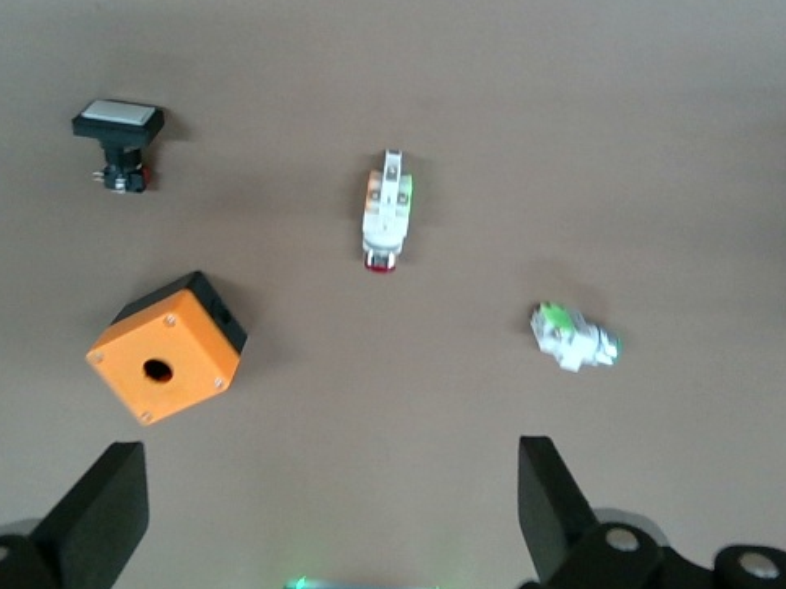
Tell me the width of the orange box in the real world.
[A] 10 centimetres
[B] 19 centimetres
Answer: A
Tell me the distance from the viewpoint to the orange box.
[A] 77 centimetres
[B] 240 centimetres
[C] 136 centimetres
[D] 44 centimetres
Answer: D
